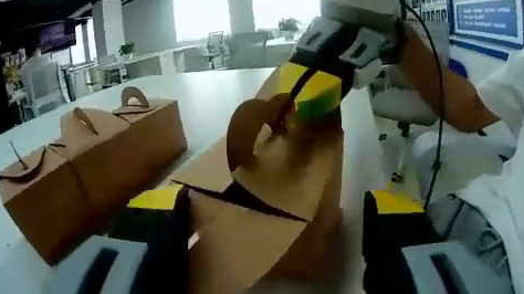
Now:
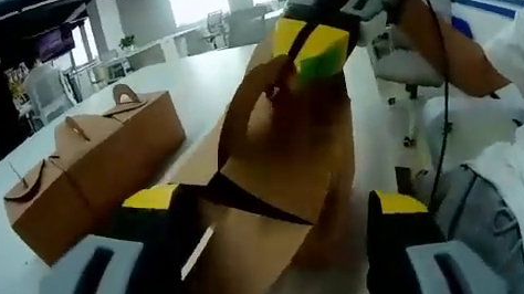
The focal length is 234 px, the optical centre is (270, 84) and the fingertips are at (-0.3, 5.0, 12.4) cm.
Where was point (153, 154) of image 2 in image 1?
[154, 160]
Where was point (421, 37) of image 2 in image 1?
[420, 74]
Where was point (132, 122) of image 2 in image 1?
[138, 124]
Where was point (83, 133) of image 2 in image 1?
[92, 126]
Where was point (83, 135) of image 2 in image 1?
[92, 128]
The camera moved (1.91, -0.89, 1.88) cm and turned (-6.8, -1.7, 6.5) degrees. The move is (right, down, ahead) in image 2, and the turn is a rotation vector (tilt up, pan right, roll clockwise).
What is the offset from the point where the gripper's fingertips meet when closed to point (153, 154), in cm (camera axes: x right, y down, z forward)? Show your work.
Match in image 1: (154, 160)
Lens distortion: too large to triangulate
Depth ≈ 27.4 cm
Right of the camera ≈ -15.6 cm
Down from the camera ≈ 9.3 cm
From the fingertips = (right, down, depth) - fingertips = (-15.6, 9.3, 27.4) - (-0.3, 5.0, 12.4) = (-15.3, 4.3, 15.0) cm
Between the fingers? no
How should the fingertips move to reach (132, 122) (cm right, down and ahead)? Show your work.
Match in image 1: (138, 124)
Lens distortion: too large to triangulate
Depth ≈ 24.9 cm
Right of the camera ≈ -17.0 cm
Down from the camera ≈ 4.6 cm
From the fingertips = (right, down, depth) - fingertips = (-17.0, 4.6, 24.9) - (-0.3, 5.0, 12.4) = (-16.7, -0.4, 12.5) cm
Between the fingers? no
